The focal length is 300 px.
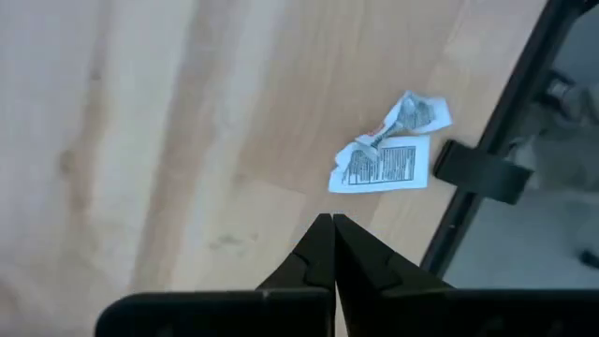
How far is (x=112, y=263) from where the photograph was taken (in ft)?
0.682

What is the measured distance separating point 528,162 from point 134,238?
26.2 cm

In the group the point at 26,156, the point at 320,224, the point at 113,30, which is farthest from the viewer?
the point at 26,156

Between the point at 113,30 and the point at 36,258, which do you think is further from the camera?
the point at 36,258

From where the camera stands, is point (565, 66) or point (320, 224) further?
point (565, 66)

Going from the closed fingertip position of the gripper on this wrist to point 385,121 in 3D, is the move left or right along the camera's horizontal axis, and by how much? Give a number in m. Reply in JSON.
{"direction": "right", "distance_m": 0.040}

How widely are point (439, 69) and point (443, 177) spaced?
0.065 m

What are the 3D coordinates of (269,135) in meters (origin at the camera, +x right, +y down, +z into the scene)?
(-0.020, -0.022, 0.184)

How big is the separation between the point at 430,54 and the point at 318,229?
5.39 inches

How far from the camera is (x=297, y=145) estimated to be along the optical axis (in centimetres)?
18.6

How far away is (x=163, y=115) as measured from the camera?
0.590 feet

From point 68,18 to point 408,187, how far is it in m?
0.220

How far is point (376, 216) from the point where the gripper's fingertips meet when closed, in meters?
0.098

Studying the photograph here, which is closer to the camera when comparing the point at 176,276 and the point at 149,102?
the point at 149,102

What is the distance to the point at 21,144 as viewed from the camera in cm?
18.5

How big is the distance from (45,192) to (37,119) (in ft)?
0.155

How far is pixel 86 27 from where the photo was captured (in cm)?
16.7

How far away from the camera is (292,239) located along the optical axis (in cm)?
20.3

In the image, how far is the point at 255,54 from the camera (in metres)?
0.172

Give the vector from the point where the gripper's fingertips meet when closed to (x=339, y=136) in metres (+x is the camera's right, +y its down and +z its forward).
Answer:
(0.013, -0.041, 0.075)

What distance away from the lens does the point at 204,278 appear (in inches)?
8.28

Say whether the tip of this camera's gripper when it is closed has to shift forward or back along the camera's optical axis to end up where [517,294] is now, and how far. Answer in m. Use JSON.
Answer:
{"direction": "back", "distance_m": 0.075}

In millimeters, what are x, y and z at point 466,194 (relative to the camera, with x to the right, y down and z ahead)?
(107, 15, 195)

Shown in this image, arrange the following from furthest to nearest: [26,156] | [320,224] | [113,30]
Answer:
[26,156], [113,30], [320,224]

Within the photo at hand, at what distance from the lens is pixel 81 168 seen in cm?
18.9

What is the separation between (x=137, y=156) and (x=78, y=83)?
52mm

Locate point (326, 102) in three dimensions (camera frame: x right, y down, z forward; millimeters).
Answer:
(14, -41, 179)
